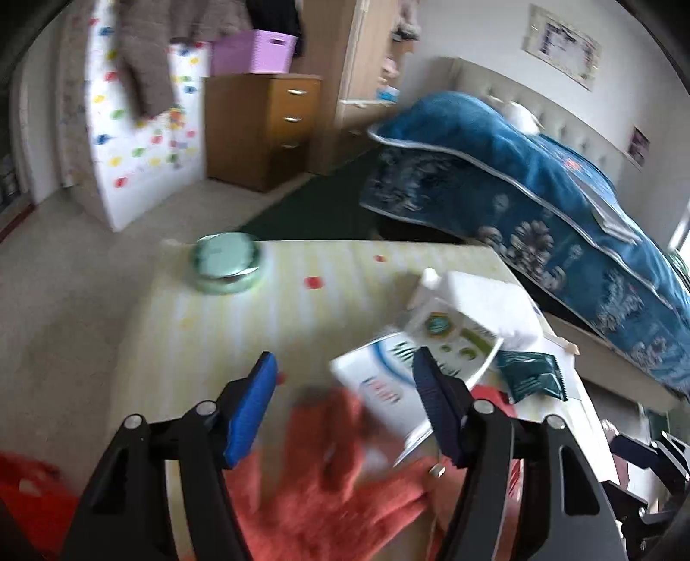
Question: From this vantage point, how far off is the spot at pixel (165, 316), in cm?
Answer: 18.5 centimetres or so.

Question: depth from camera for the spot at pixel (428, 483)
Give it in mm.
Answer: It's roughly 118 millimetres from the lens.

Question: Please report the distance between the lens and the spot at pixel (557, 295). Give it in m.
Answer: I'd say 0.434 metres.

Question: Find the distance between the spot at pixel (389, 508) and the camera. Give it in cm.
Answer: 10.5 centimetres.

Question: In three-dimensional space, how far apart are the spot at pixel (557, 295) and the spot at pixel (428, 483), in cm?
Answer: ~52.6 centimetres

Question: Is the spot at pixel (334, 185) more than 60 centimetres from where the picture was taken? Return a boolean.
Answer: True

